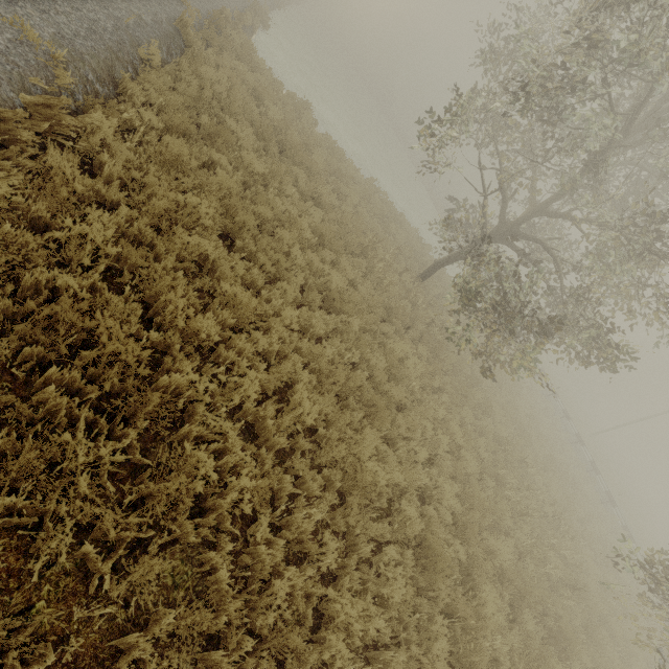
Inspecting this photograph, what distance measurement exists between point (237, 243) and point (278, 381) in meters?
2.86

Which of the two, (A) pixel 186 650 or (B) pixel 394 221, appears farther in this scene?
(B) pixel 394 221

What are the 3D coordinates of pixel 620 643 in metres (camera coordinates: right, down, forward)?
(8.67, 9.36, 10.14)

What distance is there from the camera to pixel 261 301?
604 cm

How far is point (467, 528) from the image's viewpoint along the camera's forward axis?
7074 mm

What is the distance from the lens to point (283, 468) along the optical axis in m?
4.68

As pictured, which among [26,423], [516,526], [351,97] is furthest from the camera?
[351,97]

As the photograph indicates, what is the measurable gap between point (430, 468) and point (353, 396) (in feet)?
9.27

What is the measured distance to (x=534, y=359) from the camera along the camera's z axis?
8953 millimetres

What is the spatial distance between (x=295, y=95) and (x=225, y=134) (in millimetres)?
9164

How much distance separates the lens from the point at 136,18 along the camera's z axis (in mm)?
7340

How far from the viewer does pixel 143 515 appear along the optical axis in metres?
3.32

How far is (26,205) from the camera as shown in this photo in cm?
367

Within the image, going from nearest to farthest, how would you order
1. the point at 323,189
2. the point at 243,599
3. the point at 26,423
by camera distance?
1. the point at 26,423
2. the point at 243,599
3. the point at 323,189

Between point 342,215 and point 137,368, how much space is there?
28.9ft

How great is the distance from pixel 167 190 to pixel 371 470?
5.44 metres

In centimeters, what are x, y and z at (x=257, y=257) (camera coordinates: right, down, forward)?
(-148, -148, 645)

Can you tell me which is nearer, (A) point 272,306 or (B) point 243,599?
(B) point 243,599

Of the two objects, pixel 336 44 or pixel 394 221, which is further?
pixel 336 44

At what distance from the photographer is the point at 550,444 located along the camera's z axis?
59.6 ft

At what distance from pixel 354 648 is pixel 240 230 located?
689cm

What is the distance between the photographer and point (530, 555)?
8891mm

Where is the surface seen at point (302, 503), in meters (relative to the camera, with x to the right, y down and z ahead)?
(-0.44, 2.34, 4.63)
